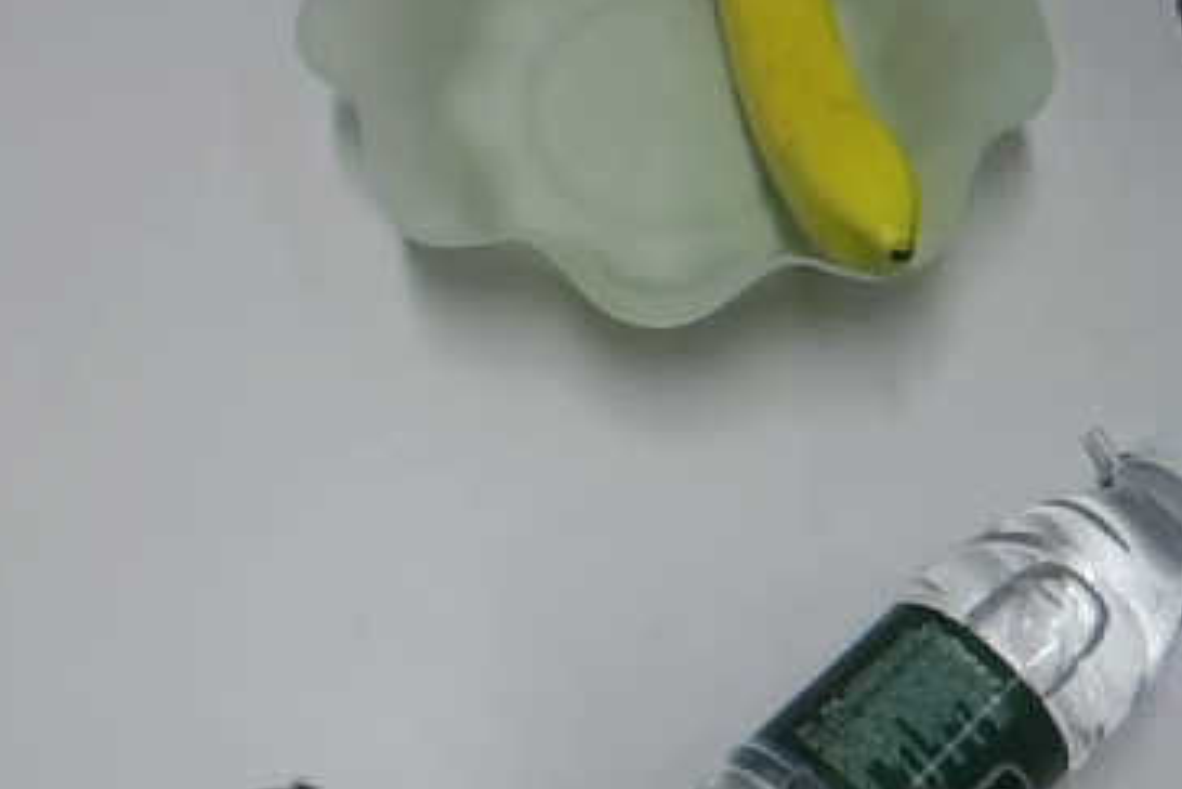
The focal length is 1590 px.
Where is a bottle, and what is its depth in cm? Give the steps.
Position in the image: (1024, 647)
Opposite edges: (900, 601), (1063, 773)
Size in the image = √((1063 - 900)² + (773 - 601)²) = 237 px
Physical size ≈ 5.6 cm
Depth = focal length · physical size / size in the image = 1590 · 5.6 / 237 = 37.6 cm
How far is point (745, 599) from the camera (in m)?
0.449
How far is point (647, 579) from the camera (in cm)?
45.1
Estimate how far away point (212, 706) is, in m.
0.439
